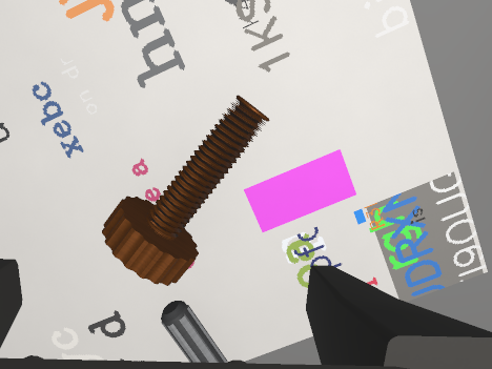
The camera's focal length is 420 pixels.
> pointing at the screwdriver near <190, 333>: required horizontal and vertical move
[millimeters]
right: 6, down: 87
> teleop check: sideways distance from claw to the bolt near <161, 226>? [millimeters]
left: 8
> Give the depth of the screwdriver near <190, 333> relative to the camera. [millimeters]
236
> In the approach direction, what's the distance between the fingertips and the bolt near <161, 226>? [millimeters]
72
